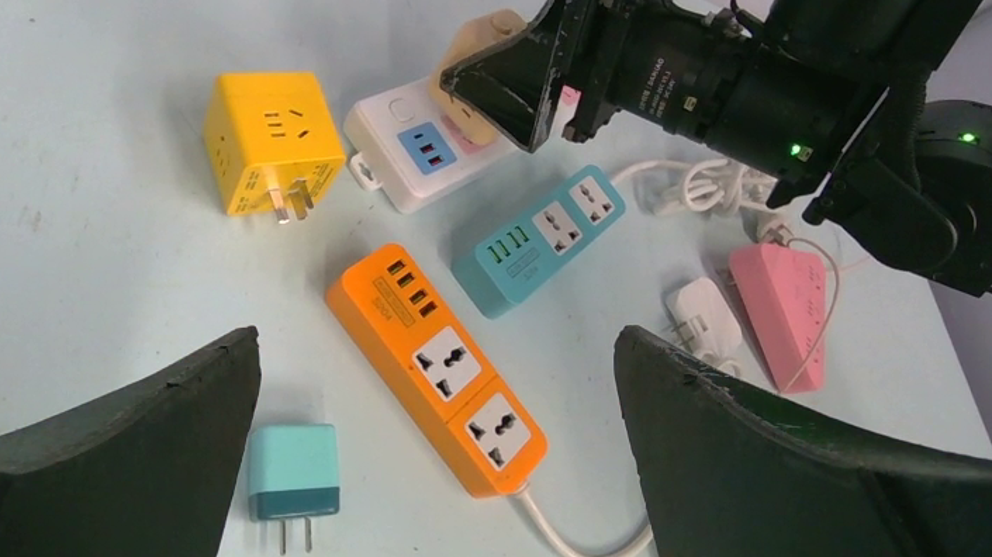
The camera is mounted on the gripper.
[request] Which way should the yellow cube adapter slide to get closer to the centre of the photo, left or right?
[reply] Right.
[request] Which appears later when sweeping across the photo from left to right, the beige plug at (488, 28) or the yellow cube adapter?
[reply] The beige plug.
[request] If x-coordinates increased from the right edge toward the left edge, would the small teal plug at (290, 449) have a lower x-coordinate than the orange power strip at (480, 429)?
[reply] No.
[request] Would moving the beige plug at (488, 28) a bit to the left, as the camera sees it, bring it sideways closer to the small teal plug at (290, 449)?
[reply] Yes.
